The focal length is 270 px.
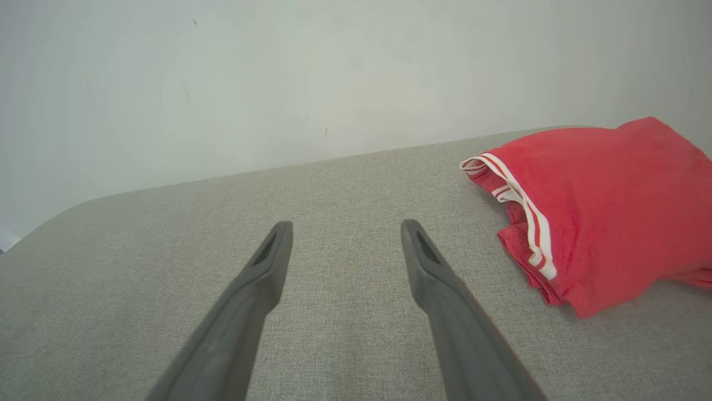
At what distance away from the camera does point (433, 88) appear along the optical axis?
0.517 metres

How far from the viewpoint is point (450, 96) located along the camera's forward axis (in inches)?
20.54

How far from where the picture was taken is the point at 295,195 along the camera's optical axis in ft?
1.177

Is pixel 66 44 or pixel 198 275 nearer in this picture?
pixel 198 275

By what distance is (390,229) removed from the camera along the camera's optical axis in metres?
0.269

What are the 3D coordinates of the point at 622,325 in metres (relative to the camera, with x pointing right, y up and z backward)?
(0.170, -0.067, -0.167)

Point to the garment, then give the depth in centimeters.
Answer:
(600, 205), 18.6 centimeters

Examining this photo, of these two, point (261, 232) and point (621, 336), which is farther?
point (261, 232)

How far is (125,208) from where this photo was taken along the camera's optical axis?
17.28 inches

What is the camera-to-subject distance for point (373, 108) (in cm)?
54.4

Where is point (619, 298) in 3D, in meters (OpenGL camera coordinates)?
(0.165, -0.048, -0.164)

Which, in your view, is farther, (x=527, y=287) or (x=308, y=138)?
(x=308, y=138)

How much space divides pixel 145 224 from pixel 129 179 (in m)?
0.429

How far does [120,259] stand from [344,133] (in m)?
0.431

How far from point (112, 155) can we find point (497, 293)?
2.776 ft

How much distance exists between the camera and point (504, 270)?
0.698ft

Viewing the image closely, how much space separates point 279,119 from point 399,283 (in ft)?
1.568

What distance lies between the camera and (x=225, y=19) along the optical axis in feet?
1.538
